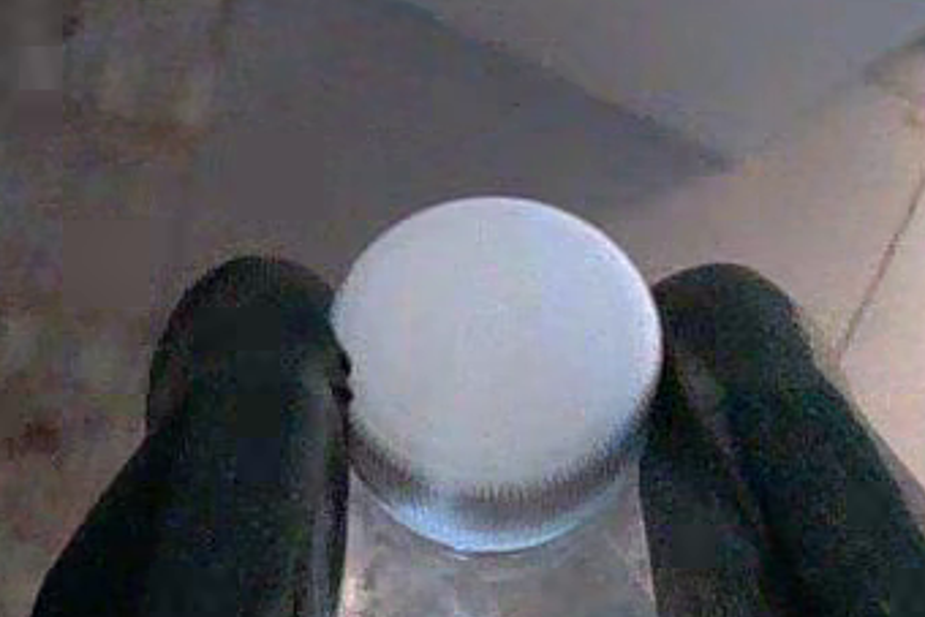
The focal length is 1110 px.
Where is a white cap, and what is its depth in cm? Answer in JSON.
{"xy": [499, 324], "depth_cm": 9.1}
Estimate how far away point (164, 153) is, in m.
0.67
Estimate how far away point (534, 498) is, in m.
0.09
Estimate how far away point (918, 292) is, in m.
0.64
